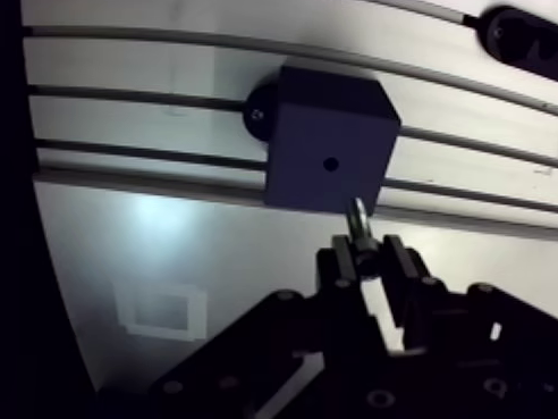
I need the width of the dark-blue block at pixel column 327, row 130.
Around 7.3 cm across.
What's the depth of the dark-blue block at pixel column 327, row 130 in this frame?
It's about 25.7 cm away.
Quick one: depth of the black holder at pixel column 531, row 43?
Depth: 25.3 cm.
